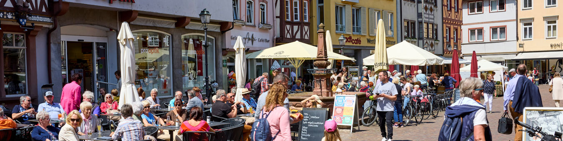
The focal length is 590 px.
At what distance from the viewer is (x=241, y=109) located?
13738 mm

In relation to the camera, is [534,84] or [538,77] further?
[538,77]

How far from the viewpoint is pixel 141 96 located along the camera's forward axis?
14139 mm

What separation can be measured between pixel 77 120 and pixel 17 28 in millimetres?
8728

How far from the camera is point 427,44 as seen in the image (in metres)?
40.5

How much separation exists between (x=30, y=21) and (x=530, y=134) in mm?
12664

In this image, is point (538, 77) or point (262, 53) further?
point (538, 77)

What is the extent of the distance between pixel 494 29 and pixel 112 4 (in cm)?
4040

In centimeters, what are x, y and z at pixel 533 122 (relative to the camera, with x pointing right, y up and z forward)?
(343, -71, 807)

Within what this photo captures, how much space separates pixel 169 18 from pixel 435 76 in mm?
12278

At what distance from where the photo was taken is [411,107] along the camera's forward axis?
15.6 m

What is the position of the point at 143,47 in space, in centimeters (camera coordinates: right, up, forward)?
(-473, 79, 2000)

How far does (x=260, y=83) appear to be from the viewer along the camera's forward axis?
19267 mm

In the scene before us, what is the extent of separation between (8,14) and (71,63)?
3.74 metres

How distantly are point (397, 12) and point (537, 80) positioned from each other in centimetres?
1080

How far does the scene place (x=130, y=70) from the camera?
12788mm

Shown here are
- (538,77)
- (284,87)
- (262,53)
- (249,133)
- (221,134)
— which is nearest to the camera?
(284,87)

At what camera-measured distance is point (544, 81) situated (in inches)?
1857

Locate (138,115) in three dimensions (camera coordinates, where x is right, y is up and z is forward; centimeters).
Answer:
(-245, -78, 1001)

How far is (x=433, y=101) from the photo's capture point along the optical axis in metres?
18.2

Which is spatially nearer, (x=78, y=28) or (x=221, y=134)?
(x=221, y=134)

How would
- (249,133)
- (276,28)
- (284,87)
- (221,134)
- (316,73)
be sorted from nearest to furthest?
(284,87)
(221,134)
(249,133)
(316,73)
(276,28)

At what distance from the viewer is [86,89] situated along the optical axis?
18562 millimetres
